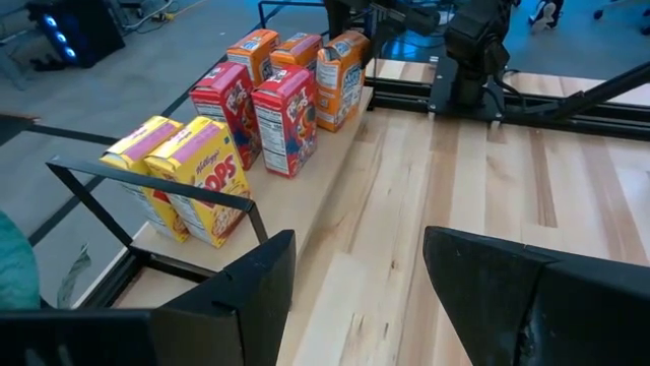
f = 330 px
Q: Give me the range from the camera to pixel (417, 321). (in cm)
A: About 35.2 centimetres.
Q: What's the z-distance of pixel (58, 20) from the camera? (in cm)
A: Pixel (58, 20) sits about 250.9 centimetres away.
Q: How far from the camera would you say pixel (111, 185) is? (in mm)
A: Estimated at 1675 millimetres.
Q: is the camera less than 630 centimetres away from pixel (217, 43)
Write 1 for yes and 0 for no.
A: 1
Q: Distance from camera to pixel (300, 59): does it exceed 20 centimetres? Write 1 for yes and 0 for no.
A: 1
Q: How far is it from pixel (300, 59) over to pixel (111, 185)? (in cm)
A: My estimate is 166.4 centimetres.
